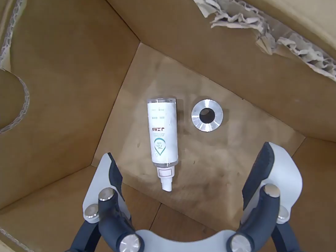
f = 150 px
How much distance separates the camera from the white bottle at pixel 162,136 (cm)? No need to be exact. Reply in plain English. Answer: Seen from the camera, the white bottle at pixel 162,136 lies at a depth of 20 centimeters.
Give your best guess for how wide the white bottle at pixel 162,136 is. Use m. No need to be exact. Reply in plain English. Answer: Edge to edge, the white bottle at pixel 162,136 spans 0.04 meters.
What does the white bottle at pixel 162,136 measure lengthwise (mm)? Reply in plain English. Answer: From one end to the other, the white bottle at pixel 162,136 is roughly 137 millimeters.
